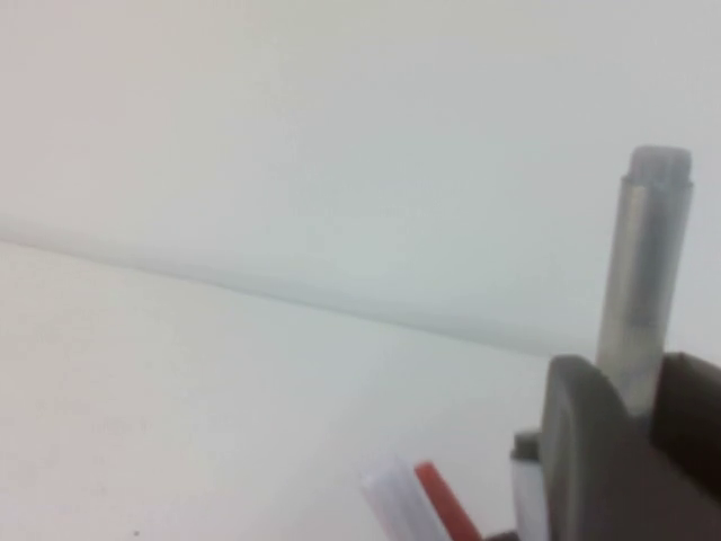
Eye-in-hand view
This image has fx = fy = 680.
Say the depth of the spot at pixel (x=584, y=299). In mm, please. 432
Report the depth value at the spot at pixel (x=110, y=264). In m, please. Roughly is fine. 0.68
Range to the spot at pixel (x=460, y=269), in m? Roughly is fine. 0.47
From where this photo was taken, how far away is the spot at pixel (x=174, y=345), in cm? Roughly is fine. 54
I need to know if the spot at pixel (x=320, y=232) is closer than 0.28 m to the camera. nope
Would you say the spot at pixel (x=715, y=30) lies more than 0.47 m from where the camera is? nope
